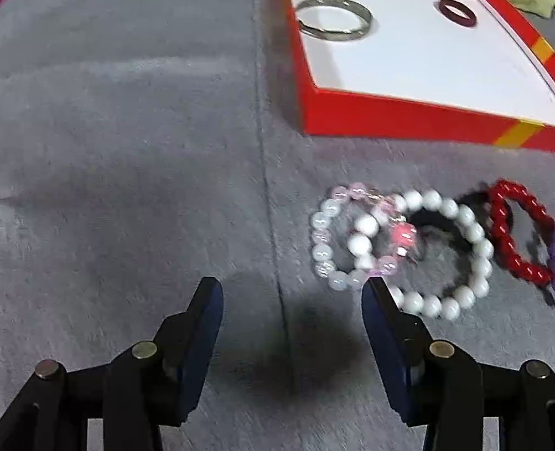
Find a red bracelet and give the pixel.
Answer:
(519, 234)

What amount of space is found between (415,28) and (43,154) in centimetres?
29.4

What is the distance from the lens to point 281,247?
0.146 metres

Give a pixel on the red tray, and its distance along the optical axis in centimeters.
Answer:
(400, 120), 16.3 centimeters

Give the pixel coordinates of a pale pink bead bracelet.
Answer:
(327, 244)

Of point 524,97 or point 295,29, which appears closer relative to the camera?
point 295,29

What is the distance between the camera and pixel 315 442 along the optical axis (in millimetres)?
113

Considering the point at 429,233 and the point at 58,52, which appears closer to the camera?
the point at 429,233

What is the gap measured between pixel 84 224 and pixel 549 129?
10.91 inches

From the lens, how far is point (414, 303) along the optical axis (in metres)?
0.134

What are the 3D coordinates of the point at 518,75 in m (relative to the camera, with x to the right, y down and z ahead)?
(0.220, -0.133, 0.230)

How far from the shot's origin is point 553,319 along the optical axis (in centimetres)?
13.5

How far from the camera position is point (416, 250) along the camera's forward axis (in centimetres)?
15.0

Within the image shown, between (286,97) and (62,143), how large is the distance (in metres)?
0.135

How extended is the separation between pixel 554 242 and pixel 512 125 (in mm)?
75

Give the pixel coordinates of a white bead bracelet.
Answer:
[475,234]

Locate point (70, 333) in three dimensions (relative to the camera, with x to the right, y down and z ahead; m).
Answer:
(-0.087, 0.047, 0.119)

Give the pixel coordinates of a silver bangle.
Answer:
[333, 20]

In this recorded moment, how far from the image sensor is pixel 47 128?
165mm

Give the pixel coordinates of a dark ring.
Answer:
(457, 14)

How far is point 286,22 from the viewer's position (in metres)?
0.232

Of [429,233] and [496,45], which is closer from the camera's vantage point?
[429,233]

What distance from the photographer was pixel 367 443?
0.114m
